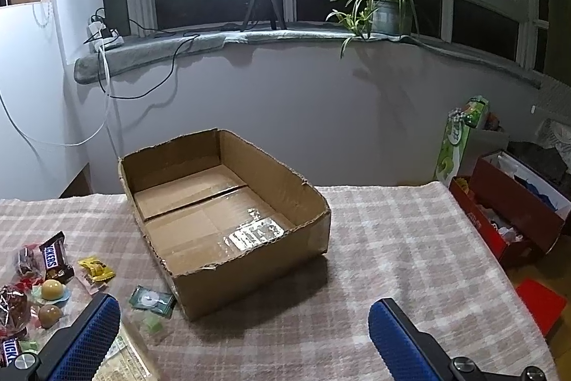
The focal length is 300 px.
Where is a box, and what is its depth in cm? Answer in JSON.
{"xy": [225, 218], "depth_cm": 36.9}
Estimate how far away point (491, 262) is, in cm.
26.6
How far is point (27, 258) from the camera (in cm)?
29.7
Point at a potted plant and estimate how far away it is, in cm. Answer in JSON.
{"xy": [377, 6], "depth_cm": 54.8}
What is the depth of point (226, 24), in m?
1.251
